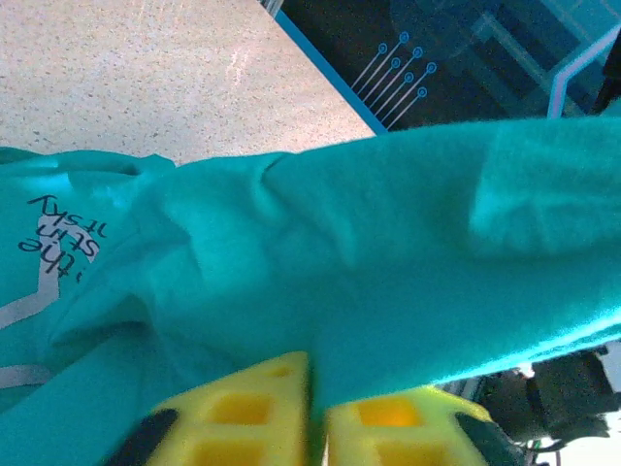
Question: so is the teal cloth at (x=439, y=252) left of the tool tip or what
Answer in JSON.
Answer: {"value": false}

